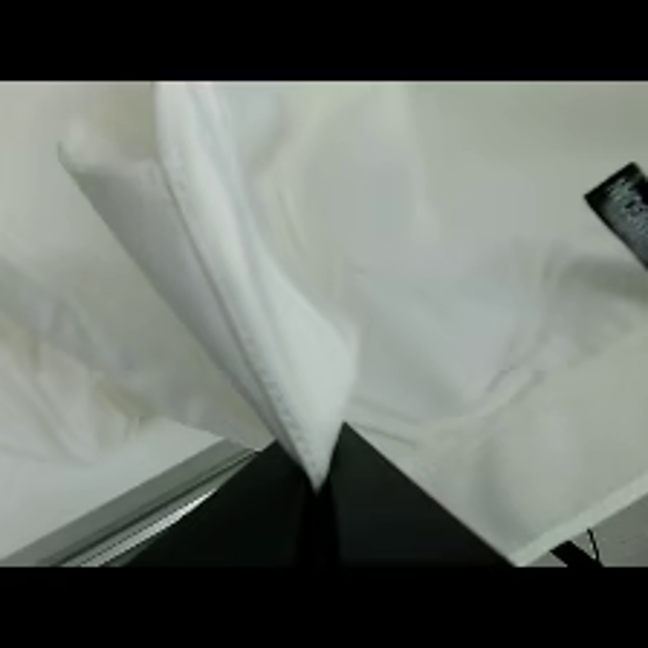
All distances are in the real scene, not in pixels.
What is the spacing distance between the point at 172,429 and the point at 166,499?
1.48 inches

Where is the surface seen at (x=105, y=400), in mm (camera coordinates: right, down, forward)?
(-88, 29, 312)

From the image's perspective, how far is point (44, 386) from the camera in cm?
29.5

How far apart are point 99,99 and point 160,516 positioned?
20.3 cm

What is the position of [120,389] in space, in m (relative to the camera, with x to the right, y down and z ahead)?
(-0.083, 0.025, 0.317)

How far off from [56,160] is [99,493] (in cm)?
16.4

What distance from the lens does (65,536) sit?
34.3 cm

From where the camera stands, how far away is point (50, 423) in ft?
0.984

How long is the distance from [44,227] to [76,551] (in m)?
0.162

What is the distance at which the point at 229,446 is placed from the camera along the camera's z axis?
0.374 metres

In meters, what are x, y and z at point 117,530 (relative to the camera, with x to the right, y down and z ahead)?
(-0.093, 0.099, 0.350)

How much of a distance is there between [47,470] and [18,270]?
0.106 m

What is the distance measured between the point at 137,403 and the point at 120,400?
0.010 metres

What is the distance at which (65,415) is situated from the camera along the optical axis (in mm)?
301

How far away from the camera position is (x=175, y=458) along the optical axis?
0.360m

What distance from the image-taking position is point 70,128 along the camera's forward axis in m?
0.277

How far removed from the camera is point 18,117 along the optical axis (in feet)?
0.890

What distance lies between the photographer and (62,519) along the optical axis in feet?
1.122
